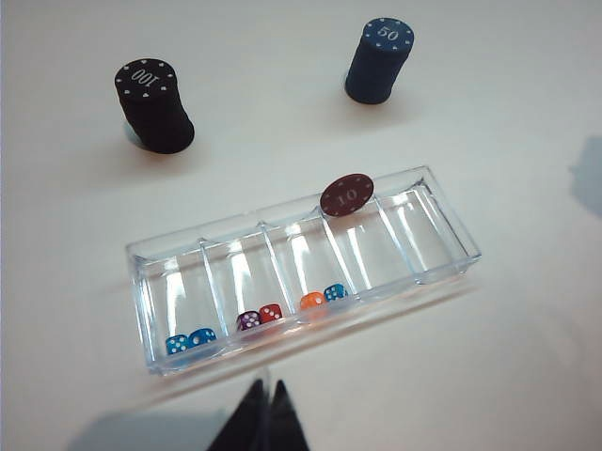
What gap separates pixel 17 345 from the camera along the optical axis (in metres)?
0.24

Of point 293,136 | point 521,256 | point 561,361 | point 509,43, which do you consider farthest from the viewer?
point 509,43

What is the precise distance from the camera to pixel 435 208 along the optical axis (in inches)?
12.04

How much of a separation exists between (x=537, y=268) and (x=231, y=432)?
267 millimetres

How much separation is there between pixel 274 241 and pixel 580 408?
205mm

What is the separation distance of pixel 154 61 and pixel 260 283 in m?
0.16

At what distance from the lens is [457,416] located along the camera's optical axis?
237 millimetres

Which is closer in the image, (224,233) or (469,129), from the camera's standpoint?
(224,233)

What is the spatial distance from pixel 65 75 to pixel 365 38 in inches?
9.50

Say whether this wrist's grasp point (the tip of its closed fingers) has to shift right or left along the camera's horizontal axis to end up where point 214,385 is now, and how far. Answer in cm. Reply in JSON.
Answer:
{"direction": "left", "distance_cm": 4.3}

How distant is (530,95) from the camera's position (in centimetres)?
37.3

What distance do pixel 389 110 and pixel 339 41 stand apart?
0.09m

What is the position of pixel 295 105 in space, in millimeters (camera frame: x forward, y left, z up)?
(348, 11, 99)

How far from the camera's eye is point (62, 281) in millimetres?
261

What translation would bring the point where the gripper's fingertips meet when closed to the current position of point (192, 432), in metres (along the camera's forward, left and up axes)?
(0.129, 0.052, -0.070)

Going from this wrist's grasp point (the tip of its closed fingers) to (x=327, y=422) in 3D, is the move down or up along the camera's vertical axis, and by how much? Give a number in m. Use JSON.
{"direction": "down", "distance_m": 0.068}

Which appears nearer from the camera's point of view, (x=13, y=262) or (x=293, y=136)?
(x=13, y=262)

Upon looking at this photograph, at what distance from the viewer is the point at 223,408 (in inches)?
9.10

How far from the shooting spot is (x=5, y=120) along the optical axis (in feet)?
1.05

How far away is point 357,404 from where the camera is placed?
0.24 m

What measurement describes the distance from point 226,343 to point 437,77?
0.948 feet

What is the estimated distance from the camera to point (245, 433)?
8.0 centimetres

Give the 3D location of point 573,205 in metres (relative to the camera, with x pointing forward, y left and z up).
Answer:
(0.316, -0.194, 0.016)

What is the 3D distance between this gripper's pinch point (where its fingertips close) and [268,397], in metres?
0.15

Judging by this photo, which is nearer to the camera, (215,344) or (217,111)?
(215,344)

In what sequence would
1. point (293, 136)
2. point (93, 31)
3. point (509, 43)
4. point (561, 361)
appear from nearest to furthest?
point (561, 361) < point (293, 136) < point (93, 31) < point (509, 43)

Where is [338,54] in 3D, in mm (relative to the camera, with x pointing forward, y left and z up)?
(382, -26, 154)
